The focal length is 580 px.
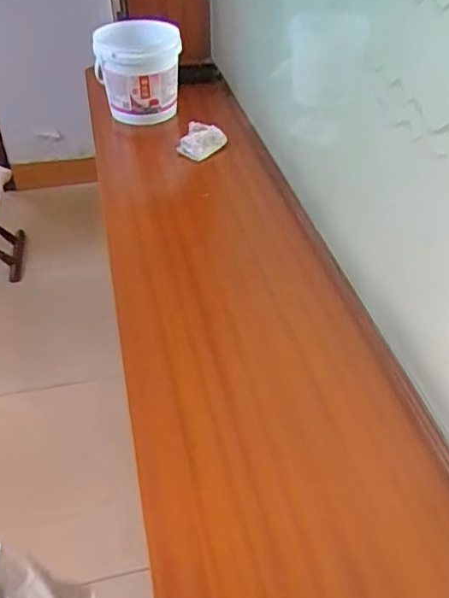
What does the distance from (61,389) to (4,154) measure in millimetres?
1302

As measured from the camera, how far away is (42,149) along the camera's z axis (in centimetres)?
251.9

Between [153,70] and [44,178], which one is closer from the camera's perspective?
[153,70]

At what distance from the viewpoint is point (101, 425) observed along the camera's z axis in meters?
1.647

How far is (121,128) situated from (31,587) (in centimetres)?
107.9

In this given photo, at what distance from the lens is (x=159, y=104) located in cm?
121.6

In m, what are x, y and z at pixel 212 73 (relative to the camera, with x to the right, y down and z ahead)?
(-0.030, -0.574, 1.489)

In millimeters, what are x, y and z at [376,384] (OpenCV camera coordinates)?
(168, 95, 638)

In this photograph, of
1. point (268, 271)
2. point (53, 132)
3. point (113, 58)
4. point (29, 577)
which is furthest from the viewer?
point (53, 132)

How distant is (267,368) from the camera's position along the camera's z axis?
26.43 inches

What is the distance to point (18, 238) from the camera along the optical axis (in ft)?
7.215

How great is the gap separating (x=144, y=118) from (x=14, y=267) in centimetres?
119.4

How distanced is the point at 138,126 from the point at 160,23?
0.680ft

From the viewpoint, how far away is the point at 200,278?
2.549 feet

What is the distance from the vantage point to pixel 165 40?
1.169 meters

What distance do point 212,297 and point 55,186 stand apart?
1.969m

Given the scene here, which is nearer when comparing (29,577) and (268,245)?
(29,577)

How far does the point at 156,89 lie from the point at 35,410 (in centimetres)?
95.9

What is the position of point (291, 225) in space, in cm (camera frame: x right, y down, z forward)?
(9.5, -10.5, 82.6)

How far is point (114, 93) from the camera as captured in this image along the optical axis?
1.241 meters

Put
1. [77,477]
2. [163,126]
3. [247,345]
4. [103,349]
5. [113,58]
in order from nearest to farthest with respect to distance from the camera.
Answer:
[247,345] < [113,58] < [163,126] < [77,477] < [103,349]

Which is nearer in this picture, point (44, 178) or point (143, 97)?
point (143, 97)

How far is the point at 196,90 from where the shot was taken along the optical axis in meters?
1.322
